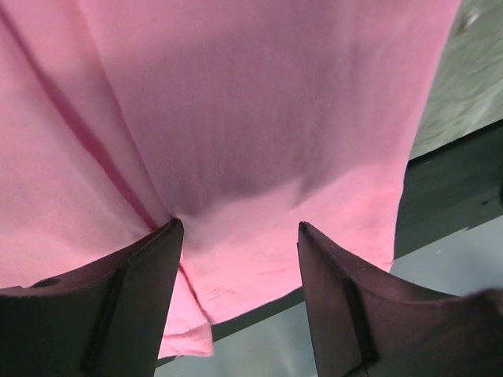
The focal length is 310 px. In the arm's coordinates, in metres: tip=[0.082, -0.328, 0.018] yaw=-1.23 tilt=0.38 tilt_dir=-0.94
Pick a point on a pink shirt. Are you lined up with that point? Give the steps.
Pink shirt: pixel (258, 118)
Spot straight below the gripper: (234, 219)
Gap right in the image ≈ 0.012 m
Gap up in the image ≈ 0.053 m
Image right, in the arm's axes = (cos(yaw), sin(yaw)) = (cos(-1.23), sin(-1.23)) = (0.334, -0.942)
Image up, in the arm's axes = (-sin(yaw), cos(yaw)) = (0.942, 0.334)
Move = gap right × image right + gap up × image up = 0.012 × (0.334, -0.942) + 0.053 × (0.942, 0.334) = (0.054, 0.006) m
Target = tip + move = (0.082, -0.328) + (0.054, 0.006) = (0.136, -0.322) m
Distance to move = √(0.054² + 0.006²) = 0.054 m
Lined up (within 0.02 m)? 0.054 ≥ 0.02, so no
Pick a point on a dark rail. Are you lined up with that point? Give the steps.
Dark rail: pixel (448, 180)
Spot straight below the gripper: (234, 219)
Gap right in the image ≈ 0.147 m
Gap up in the image ≈ -0.018 m (as if seen from straight overhead; perspective puts the point's pixel above the landing spot)
Image right, in the arm's axes = (cos(yaw), sin(yaw)) = (cos(-1.23), sin(-1.23)) = (0.334, -0.942)
Image up, in the arm's axes = (-sin(yaw), cos(yaw)) = (0.942, 0.334)
Move = gap right × image right + gap up × image up = 0.147 × (0.334, -0.942) + (-0.018) × (0.942, 0.334) = (0.032, -0.144) m
Target = tip + move = (0.082, -0.328) + (0.032, -0.144) = (0.114, -0.472) m
Distance to move = √(0.032² + (-0.144)²) = 0.148 m
Lined up (within 0.02 m)? 0.148 ≥ 0.02, so no
